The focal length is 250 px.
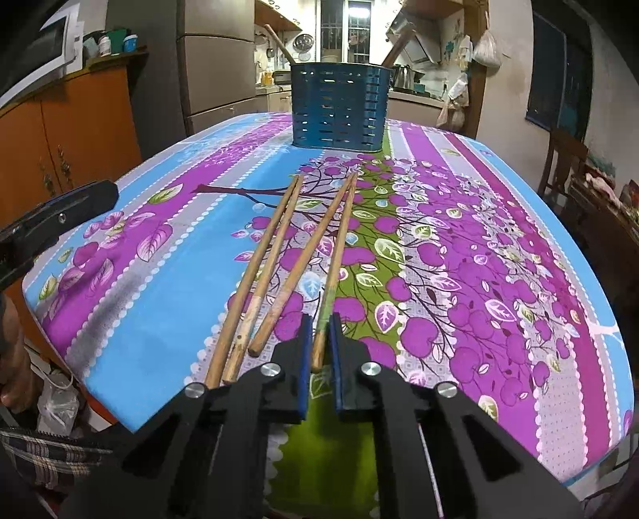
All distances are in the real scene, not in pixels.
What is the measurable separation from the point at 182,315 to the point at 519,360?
0.22 m

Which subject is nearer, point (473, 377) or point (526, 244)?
point (473, 377)

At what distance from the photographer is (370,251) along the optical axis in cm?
18.0

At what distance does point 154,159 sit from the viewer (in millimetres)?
389

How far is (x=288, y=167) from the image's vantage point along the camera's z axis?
29.6 centimetres

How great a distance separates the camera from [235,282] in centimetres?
15.6

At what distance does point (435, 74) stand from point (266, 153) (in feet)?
7.69

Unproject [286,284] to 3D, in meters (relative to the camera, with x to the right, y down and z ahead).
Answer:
(-0.021, 0.013, 0.150)

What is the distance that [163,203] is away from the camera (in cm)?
24.1

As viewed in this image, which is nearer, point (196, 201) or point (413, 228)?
point (413, 228)

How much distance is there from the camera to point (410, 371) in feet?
0.37

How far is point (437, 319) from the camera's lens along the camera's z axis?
0.14 meters

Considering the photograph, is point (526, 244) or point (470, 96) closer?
point (526, 244)

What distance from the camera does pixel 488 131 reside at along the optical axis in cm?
108.6

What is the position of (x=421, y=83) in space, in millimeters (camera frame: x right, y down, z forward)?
(1026, -1835, 1832)

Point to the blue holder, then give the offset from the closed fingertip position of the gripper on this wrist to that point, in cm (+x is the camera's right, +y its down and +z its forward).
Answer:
(340, 108), offset (2.7, -26.5, 17.8)

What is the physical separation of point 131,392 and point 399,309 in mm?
170

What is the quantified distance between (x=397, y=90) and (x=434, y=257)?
1800mm
